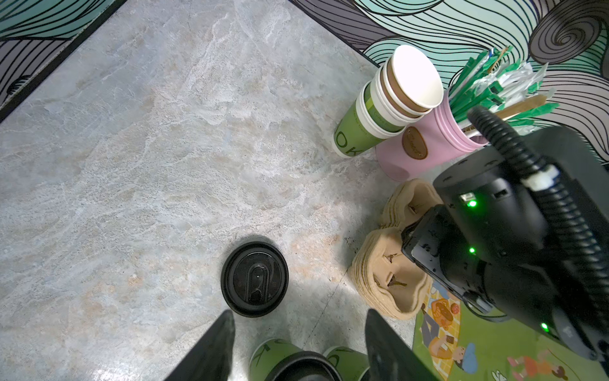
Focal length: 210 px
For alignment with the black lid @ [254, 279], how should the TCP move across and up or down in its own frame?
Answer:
Shift 6 centimeters to the left and 12 centimeters down.
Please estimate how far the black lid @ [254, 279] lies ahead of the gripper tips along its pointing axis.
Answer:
Around 14 centimeters to go.
